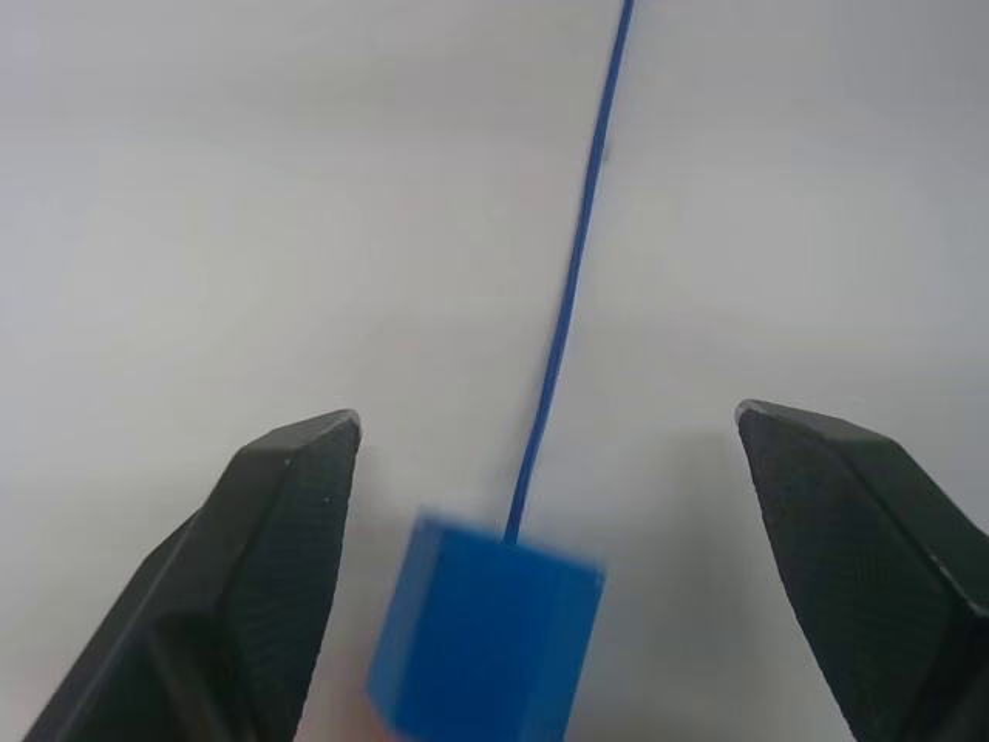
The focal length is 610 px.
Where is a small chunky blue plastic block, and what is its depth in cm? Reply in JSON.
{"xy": [482, 645], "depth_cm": 8.0}
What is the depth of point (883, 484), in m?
0.068
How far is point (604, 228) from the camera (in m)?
0.129
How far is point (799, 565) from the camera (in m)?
0.081
